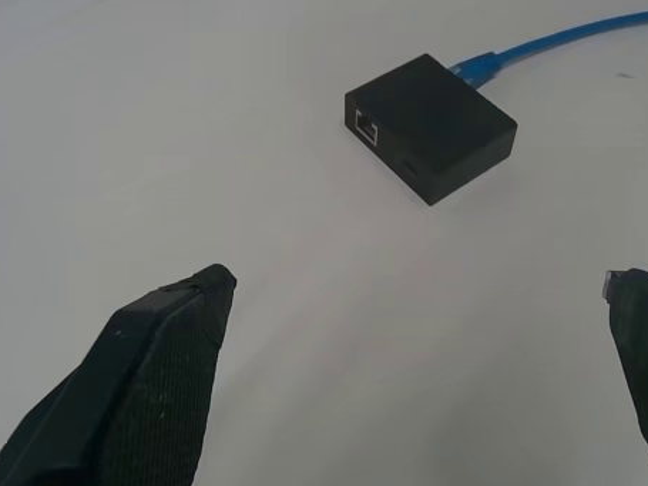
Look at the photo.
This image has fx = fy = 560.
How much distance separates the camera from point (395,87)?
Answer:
237 millimeters.
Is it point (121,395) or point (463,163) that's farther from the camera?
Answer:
Point (463,163) is more distant.
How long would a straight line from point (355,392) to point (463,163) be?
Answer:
My estimate is 100 millimeters.
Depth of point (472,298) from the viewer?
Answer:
191 millimeters.
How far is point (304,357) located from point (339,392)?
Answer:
Estimated: 17 millimeters.
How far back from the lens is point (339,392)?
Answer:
170 millimeters from the camera.
